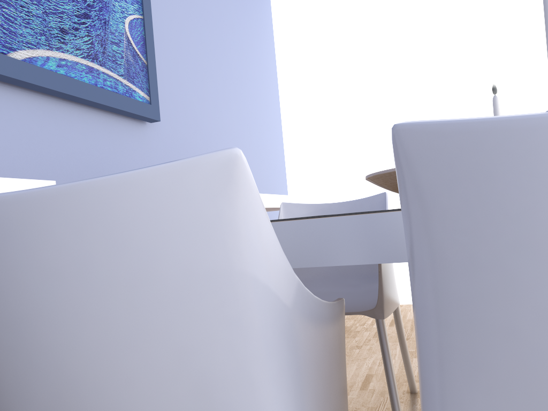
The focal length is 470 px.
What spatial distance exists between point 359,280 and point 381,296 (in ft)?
1.10

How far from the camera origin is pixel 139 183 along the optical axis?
429mm

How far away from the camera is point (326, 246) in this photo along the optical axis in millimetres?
654

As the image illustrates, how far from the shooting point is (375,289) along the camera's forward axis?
176 centimetres

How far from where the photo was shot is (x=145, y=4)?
6.69 ft

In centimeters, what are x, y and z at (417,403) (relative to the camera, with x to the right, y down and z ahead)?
(53, 73, 176)

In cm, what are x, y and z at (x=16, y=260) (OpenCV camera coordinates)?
(-25, 5, 46)

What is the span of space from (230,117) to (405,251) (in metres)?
2.45

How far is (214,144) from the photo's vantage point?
270 centimetres

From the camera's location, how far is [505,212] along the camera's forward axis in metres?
0.34

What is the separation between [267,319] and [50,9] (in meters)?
1.47

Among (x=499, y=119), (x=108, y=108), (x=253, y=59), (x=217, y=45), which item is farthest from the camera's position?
(x=253, y=59)

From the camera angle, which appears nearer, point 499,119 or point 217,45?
point 499,119

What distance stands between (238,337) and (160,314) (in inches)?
3.0

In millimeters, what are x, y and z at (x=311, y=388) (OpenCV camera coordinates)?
(43, 209, 543)

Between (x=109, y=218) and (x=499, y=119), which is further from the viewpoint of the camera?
(x=109, y=218)

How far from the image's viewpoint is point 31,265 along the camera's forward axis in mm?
455

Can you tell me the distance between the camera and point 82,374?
1.53 ft

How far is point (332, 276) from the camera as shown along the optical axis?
1.88 metres

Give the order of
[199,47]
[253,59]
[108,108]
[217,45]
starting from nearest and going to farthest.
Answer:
[108,108] → [199,47] → [217,45] → [253,59]

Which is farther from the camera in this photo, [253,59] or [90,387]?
[253,59]

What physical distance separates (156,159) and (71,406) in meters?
1.74

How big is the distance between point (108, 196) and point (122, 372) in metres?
0.17
